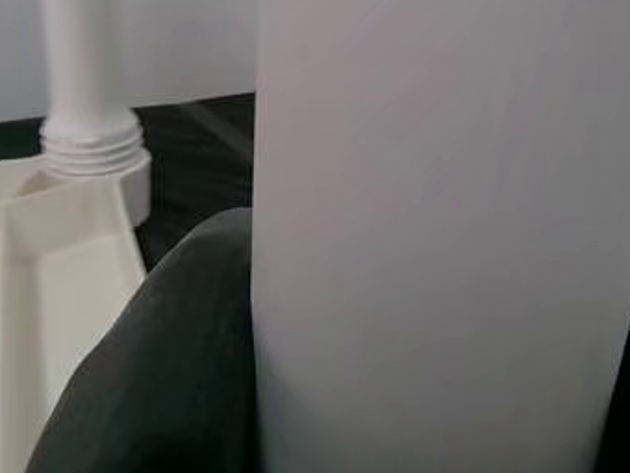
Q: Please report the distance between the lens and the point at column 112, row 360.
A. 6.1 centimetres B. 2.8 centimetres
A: A.
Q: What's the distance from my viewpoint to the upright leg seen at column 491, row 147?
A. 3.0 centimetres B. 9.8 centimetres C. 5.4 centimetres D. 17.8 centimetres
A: C.
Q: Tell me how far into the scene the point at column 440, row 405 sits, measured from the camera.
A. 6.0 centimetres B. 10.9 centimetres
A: A.
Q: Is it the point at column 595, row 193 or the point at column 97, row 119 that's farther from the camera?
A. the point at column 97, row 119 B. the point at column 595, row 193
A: A.
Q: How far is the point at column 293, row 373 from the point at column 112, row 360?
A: 1.5 centimetres.
